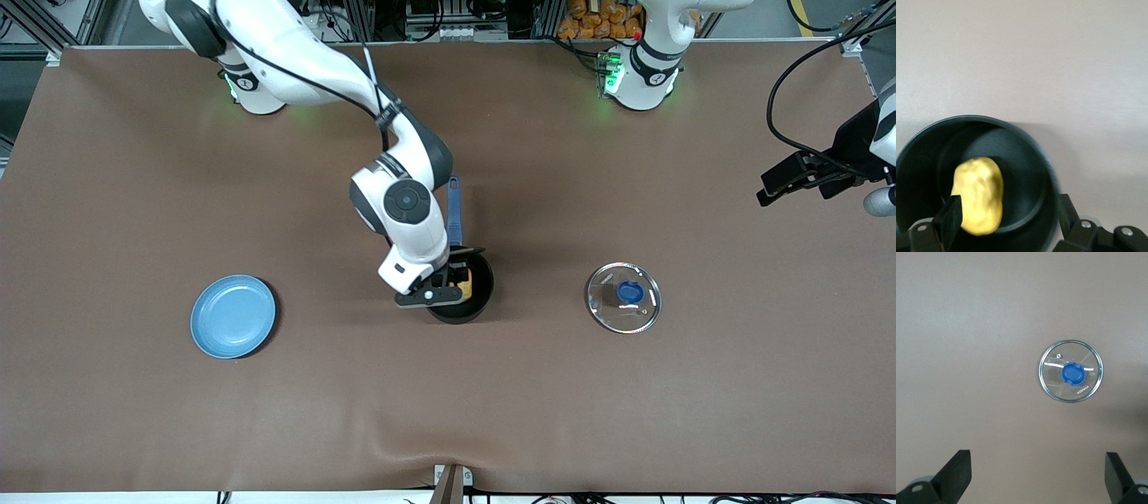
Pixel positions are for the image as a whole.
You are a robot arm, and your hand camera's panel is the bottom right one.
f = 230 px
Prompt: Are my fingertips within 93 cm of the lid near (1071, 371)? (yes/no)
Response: yes

